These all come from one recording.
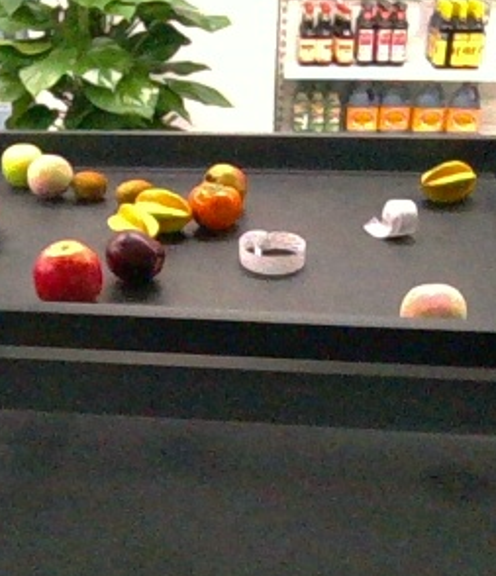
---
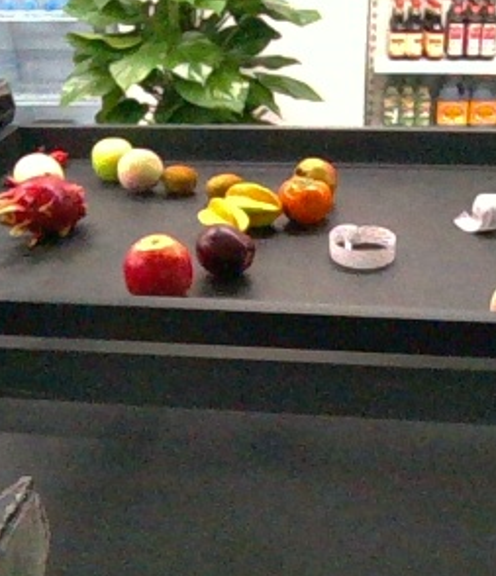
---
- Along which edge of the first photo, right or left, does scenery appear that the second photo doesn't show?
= right
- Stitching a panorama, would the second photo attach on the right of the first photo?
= no
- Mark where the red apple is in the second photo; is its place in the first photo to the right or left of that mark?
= left
